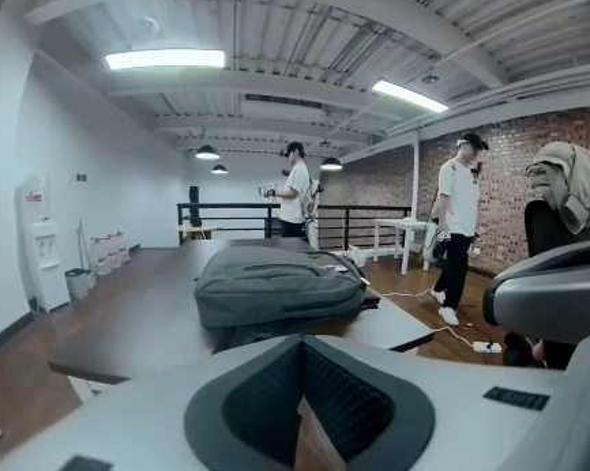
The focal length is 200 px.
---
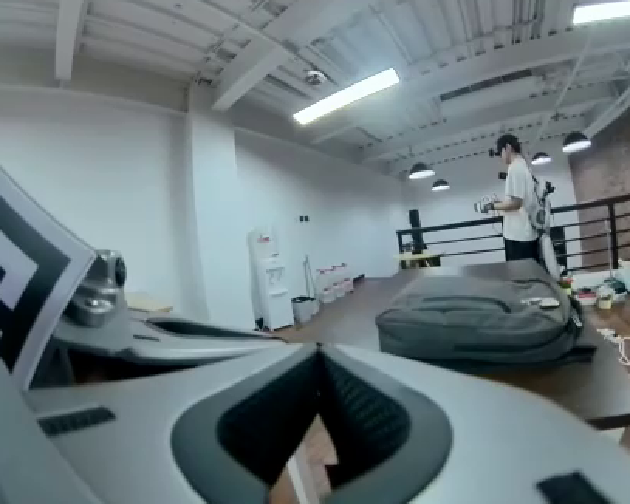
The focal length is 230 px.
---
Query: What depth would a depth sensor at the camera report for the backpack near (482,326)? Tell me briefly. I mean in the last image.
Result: Around 0.37 m.
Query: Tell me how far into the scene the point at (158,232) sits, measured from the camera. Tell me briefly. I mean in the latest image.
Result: 2.06 m from the camera.
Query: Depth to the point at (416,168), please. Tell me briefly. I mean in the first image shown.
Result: Depth: 3.76 m.
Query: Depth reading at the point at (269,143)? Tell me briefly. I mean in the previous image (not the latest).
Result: 6.10 m, roughly.
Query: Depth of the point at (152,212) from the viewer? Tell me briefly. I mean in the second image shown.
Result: Estimated at 2.01 m.
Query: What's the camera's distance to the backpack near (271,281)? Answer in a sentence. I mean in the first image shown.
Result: It's roughly 0.45 m from the lens.
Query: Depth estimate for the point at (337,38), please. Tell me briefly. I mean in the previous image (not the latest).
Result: 1.90 m.
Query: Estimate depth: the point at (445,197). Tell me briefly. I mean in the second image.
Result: Approximately 5.25 m.
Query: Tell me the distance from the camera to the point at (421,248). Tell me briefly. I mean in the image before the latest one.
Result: Somewhere near 3.40 m.
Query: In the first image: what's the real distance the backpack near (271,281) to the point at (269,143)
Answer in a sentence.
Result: I'd say 6.44 m.
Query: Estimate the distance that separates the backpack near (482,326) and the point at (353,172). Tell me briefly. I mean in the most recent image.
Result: Somewhere around 4.96 m.
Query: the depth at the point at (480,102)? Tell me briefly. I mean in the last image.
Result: Around 2.67 m.
